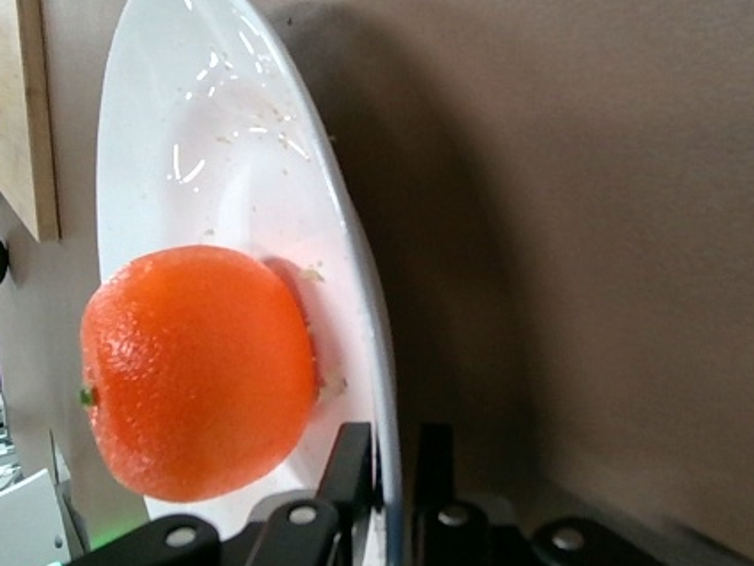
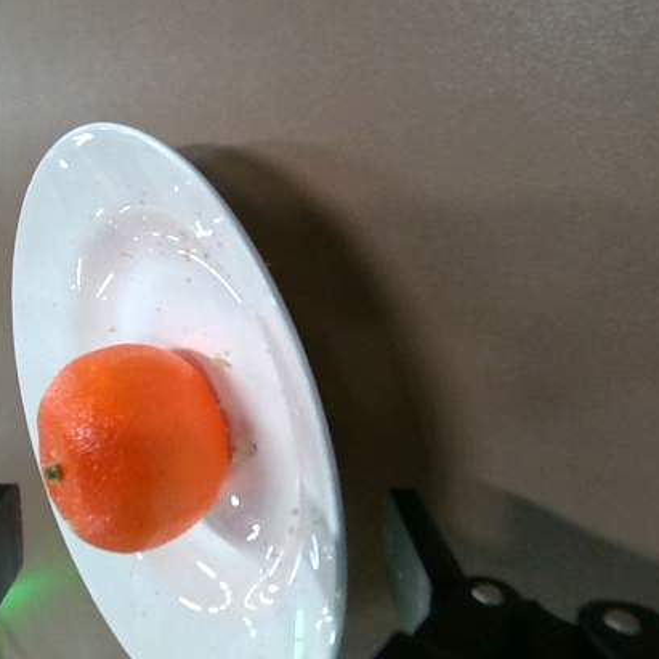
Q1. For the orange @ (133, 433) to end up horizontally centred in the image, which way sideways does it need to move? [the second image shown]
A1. right

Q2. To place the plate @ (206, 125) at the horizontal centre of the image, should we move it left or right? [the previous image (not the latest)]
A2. right

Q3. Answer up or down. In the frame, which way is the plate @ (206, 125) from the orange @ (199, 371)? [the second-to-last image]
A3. up

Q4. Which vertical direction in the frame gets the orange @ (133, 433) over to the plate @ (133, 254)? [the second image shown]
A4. up

